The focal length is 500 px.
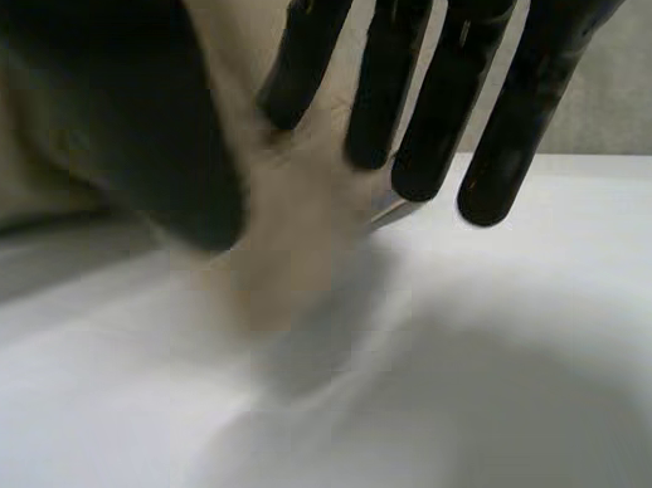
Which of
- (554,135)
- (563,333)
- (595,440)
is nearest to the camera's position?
(595,440)

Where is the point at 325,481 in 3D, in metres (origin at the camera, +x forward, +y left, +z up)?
(0.173, 0.000, -0.082)

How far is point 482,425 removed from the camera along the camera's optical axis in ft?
0.60

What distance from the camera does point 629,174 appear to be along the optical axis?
43.4 cm

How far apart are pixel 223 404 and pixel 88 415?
2.44 inches

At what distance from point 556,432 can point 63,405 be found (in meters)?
0.21

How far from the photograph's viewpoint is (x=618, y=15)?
519mm

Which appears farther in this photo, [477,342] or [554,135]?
[554,135]

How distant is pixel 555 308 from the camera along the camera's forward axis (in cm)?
23.3

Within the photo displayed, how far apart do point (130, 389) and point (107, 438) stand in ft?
0.10

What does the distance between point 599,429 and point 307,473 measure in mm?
102

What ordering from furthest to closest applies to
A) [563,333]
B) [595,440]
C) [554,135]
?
[554,135]
[563,333]
[595,440]

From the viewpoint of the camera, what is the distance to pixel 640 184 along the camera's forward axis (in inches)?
15.23

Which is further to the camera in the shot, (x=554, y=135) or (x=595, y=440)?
(x=554, y=135)

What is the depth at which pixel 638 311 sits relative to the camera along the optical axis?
22.2cm

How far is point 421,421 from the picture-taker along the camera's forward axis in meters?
0.19

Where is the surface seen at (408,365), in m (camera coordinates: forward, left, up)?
(0.218, -0.036, -0.053)

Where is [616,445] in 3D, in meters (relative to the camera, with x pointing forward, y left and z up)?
(0.165, -0.096, -0.067)

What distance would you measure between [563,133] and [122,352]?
54.0cm

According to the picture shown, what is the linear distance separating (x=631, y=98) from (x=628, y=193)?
242 millimetres

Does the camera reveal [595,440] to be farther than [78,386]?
No

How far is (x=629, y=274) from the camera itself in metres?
0.25

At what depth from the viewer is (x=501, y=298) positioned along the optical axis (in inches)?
9.76
